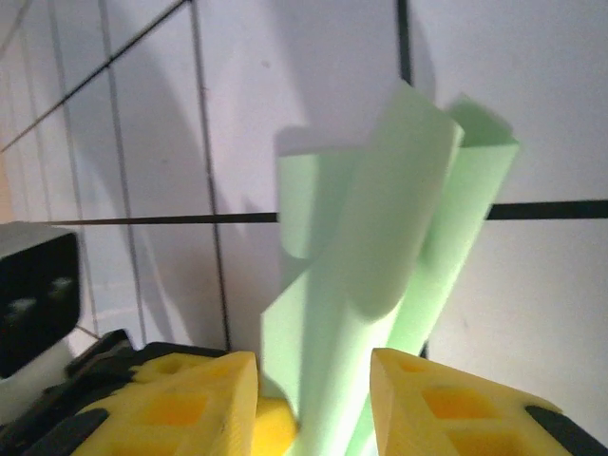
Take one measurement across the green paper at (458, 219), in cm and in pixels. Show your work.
Physical size ~ 6.2 cm
Edges: (428, 337), (487, 113)
Size in the image = sqrt((487 - 428)**2 + (337 - 113)**2) = 232 px
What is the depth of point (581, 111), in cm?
7.7
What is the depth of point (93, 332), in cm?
33.0
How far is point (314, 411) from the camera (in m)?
0.133
